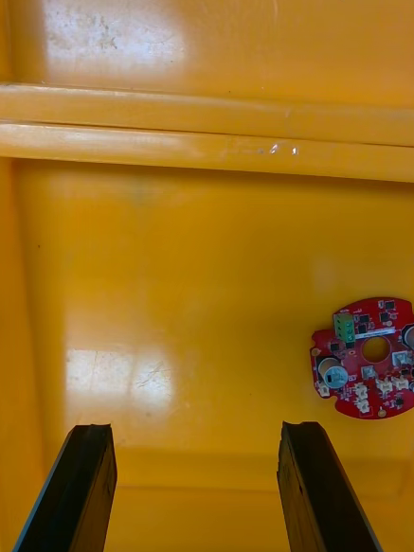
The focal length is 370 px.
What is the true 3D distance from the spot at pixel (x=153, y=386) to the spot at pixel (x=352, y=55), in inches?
10.0 in
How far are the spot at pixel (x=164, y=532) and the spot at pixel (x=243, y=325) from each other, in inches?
7.0 in
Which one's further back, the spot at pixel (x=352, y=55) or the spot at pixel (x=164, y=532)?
The spot at pixel (x=164, y=532)
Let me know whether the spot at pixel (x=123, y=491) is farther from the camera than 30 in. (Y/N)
N
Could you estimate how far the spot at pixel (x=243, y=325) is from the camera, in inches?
10.4 in
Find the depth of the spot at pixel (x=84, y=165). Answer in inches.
8.7 in
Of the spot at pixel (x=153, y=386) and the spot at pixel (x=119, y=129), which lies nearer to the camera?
The spot at pixel (x=119, y=129)
